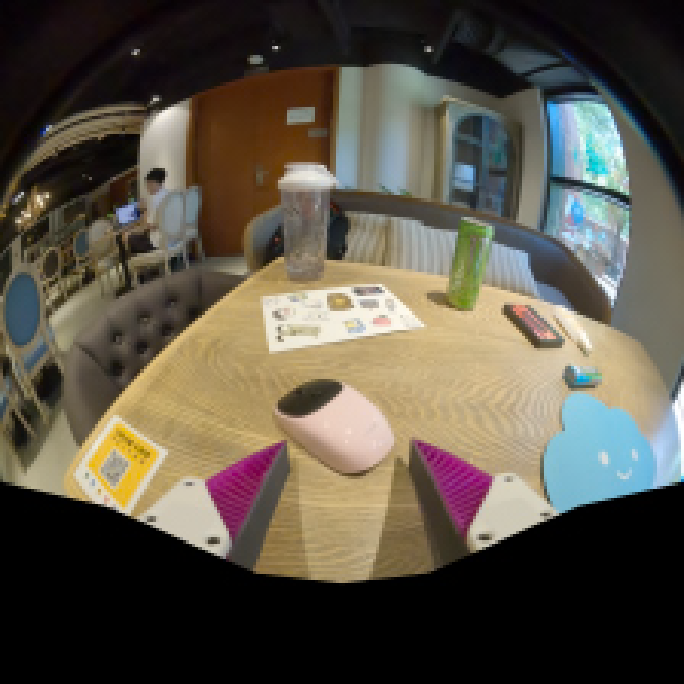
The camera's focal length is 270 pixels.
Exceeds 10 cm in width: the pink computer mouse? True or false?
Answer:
false
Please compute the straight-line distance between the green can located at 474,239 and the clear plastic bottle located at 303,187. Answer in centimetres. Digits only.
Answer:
28.5
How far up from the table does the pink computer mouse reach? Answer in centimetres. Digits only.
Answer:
3.5
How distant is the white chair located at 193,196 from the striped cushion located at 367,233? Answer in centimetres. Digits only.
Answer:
235.6
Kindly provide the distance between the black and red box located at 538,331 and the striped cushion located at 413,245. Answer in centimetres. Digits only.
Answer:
87.2
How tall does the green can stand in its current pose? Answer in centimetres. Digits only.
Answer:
14.3
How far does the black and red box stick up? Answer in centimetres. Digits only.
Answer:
1.5
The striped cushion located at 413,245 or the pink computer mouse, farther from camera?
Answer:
striped cushion
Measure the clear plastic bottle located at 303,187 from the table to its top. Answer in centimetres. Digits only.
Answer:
20.4
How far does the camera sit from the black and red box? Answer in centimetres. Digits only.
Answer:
35.3
